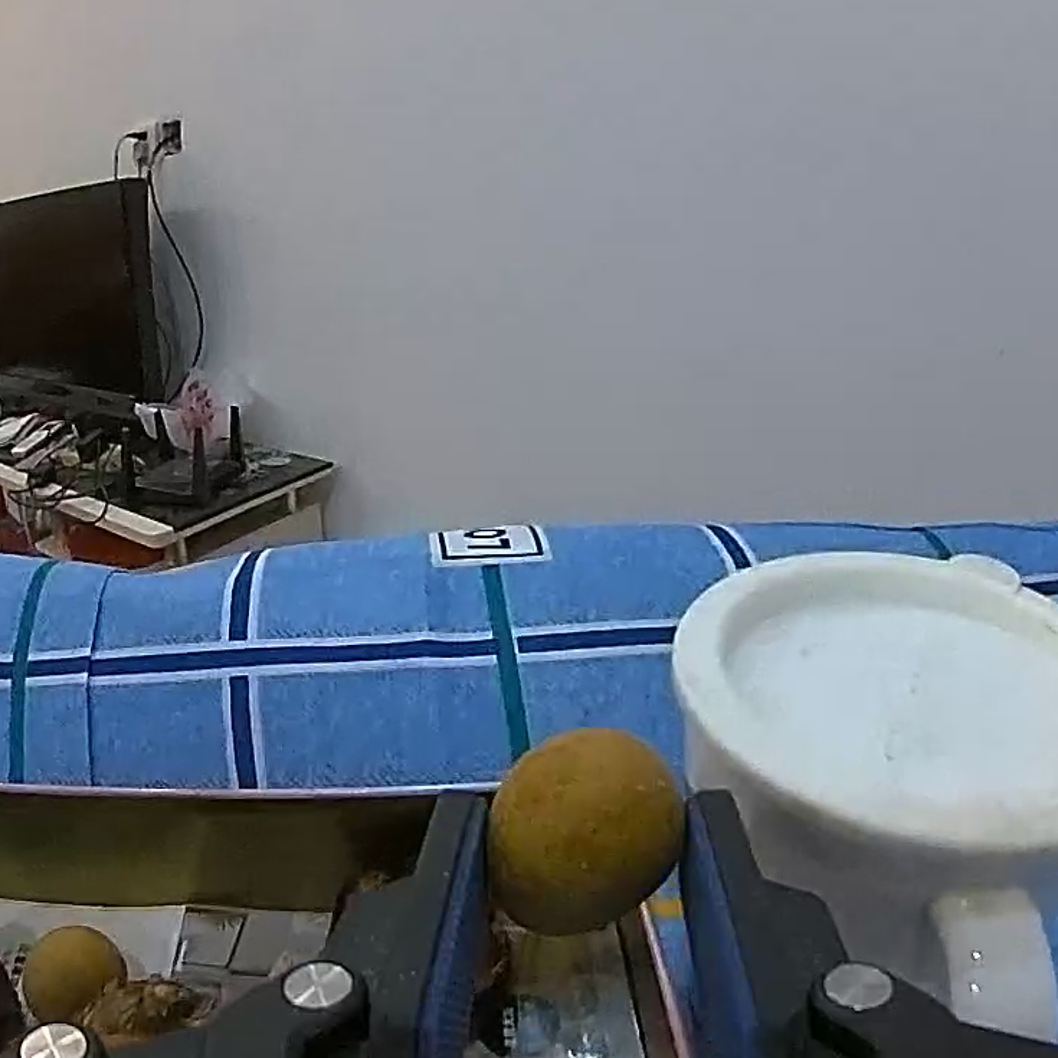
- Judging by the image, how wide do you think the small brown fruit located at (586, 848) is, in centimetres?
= 2.6
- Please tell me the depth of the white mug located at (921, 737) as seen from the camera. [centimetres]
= 15.3
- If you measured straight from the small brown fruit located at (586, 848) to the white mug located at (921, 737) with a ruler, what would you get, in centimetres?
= 7.6
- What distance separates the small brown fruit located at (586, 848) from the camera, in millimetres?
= 109
